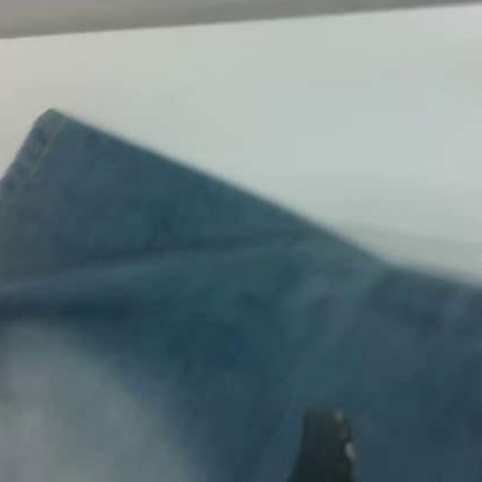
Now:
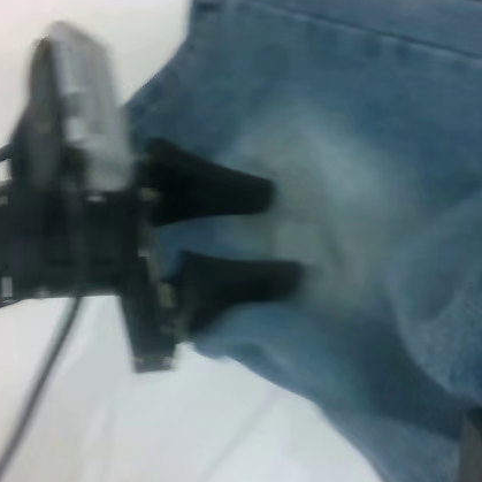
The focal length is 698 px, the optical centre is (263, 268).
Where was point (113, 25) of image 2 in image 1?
out of view
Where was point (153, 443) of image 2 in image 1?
out of view
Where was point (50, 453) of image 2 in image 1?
out of view
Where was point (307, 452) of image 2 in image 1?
out of view
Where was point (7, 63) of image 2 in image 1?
out of view
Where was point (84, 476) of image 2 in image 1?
out of view
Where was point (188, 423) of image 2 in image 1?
out of view
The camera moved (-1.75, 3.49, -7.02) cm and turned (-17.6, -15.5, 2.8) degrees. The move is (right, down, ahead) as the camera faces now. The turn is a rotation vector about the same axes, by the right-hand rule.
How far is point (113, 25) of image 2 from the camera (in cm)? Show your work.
In image 1: out of view, so can't triangulate
Depth by eye ≈ 52.1 cm
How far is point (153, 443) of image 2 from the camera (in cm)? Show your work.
In image 1: out of view, so can't triangulate
Depth by eye ≈ 45.8 cm
